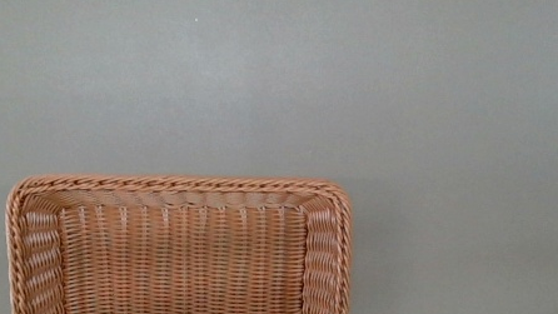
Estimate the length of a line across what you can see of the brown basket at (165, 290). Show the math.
True size ≈ 34.4 cm
Opposite edges: (11, 290), (348, 290)
Size in pixels = 348 - 11 = 337 px
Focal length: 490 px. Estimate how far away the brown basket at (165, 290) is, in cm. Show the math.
Depth = focal length · true size / size in pixels = 490 · 34.4 / 337 = 50.0 cm
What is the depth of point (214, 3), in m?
0.50
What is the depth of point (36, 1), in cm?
49.7
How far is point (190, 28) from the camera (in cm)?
50.6
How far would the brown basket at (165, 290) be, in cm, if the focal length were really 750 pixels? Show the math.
Depth = focal length · true size / size in pixels = 750 · 34.4 / 337 = 76.6 cm
